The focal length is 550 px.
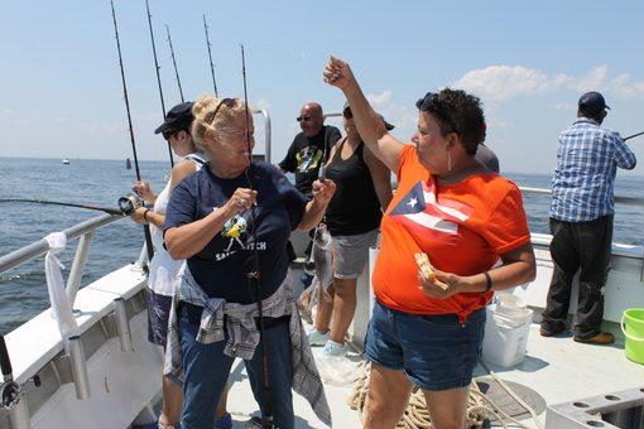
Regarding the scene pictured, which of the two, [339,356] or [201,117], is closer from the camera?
[201,117]

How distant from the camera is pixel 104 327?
290 centimetres

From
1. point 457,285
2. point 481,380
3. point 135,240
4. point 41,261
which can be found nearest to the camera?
point 457,285

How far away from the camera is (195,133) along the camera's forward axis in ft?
7.05

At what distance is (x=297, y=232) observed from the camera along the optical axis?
5418mm

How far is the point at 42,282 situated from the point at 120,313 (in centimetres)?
850

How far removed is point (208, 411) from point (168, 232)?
2.58ft

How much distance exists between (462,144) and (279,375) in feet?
3.98

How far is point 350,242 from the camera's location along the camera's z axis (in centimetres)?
390

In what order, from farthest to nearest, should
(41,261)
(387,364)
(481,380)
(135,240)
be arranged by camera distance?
(135,240) → (41,261) → (481,380) → (387,364)

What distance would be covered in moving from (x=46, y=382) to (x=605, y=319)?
4.31 m

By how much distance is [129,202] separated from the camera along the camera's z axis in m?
2.85

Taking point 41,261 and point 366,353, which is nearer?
point 366,353

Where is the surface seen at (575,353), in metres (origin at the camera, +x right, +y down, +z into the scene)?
(2.02, 1.11, 4.33)

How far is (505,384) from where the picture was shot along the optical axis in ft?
12.0

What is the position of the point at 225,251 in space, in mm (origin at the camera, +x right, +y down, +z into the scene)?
(-373, 144, 2120)

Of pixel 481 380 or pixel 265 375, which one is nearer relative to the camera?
pixel 265 375

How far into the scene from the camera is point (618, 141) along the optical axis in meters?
4.27

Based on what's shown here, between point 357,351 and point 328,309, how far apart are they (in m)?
0.41

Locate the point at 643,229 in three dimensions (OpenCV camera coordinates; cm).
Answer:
(989, 45, 1679)

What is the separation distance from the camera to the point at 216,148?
2.11m

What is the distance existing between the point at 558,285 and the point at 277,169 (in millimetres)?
3235

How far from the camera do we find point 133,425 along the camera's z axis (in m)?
3.07
